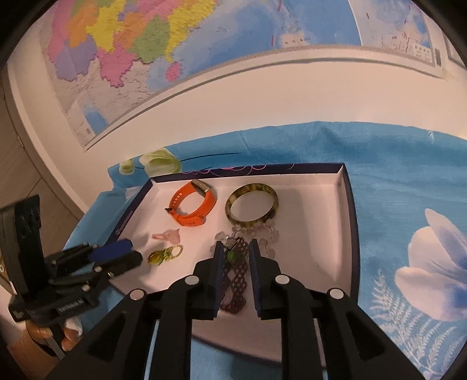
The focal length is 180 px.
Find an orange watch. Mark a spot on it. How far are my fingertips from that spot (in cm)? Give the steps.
Where the fingertips would meet: at (236, 251), depth ≈ 12.9 cm
Orange watch: at (197, 218), depth ≈ 20.4 cm
Forward = object depth - fingertip depth = 20.4 - 12.9 = 7.5 cm
Right of the fingertips ≈ -4.5 cm
Down from the fingertips ≈ -1.8 cm
Distance = √(forward² + right² + down²) = √(7.5² + (-4.5)² + (-1.8)²) = 8.9 cm
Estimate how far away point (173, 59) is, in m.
0.20
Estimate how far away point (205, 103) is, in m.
0.25
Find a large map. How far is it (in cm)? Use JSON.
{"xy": [128, 69], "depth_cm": 21.9}
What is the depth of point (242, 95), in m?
0.23
